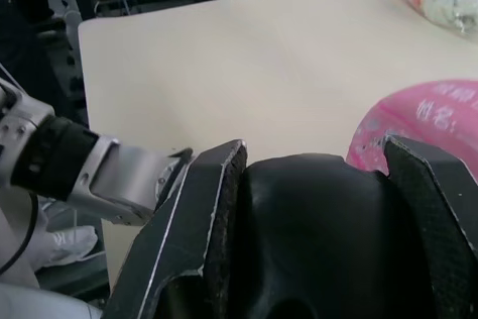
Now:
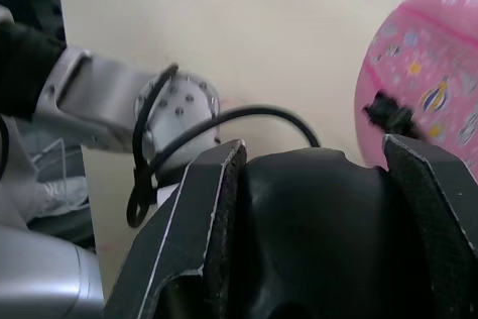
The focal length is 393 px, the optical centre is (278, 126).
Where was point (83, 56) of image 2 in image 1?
[112, 144]
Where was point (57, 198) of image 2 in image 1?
[65, 248]
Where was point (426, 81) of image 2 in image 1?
hidden
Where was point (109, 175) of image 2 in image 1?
[125, 243]
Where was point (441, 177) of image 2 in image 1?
on the gripper
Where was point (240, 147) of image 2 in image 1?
on the gripper
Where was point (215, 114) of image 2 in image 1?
hidden
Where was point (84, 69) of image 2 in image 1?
[112, 155]
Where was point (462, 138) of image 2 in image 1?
hidden
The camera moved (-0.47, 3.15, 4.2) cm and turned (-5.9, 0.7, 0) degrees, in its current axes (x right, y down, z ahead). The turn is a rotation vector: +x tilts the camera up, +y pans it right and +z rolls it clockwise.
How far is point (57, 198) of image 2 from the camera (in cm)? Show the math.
Same point in image 1: (65, 248)
Lens distortion: small
With the camera's turn undone = (65, 248) rotated by (5.9, -0.7, 0) degrees = (64, 206)
Disparity in y = 206 - 198 = 8 px, too small to triangulate
Depth by eye ≈ 112.6 cm
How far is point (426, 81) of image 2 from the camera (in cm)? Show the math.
Same point in image 1: hidden, so can't triangulate
Depth by eye ≈ 23.4 cm
